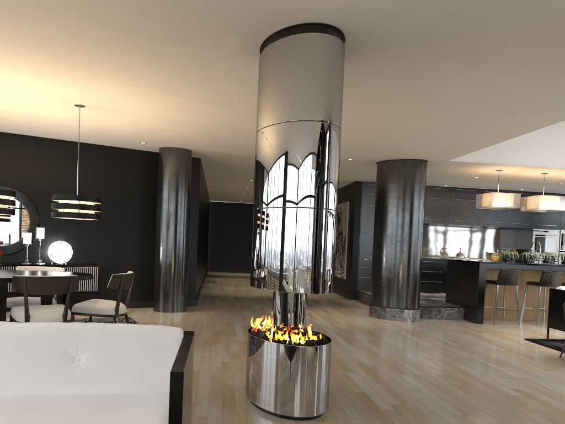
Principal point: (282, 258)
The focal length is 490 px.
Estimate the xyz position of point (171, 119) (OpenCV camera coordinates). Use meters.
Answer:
(-1.40, -1.76, 6.16)

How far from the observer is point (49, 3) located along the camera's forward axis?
3181 mm

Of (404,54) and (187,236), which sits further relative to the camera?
(187,236)

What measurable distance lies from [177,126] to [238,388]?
391cm

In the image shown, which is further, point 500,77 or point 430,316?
point 430,316

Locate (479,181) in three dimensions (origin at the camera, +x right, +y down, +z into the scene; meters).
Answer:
(4.25, -1.65, 10.48)

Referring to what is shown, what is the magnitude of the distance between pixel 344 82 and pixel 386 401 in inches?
112

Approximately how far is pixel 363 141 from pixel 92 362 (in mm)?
5500

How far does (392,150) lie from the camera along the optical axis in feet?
24.6

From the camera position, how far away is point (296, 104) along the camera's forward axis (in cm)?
335

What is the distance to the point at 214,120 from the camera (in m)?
6.09

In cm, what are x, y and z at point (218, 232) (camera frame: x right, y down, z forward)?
(-250, -103, 1895)

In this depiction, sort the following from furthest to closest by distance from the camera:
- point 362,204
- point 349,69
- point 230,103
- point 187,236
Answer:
point 362,204 > point 187,236 > point 230,103 > point 349,69

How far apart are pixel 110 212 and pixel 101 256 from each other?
75 centimetres

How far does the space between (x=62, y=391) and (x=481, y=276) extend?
7495mm

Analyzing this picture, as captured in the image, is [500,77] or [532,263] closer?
[500,77]

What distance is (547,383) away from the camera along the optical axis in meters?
4.68

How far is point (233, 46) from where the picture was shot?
377cm

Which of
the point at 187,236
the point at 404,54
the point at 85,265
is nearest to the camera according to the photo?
the point at 404,54

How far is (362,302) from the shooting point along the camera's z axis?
10.7 m

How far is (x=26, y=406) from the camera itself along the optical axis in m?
2.05

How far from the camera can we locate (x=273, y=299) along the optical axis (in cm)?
374

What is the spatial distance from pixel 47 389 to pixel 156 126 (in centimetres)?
497
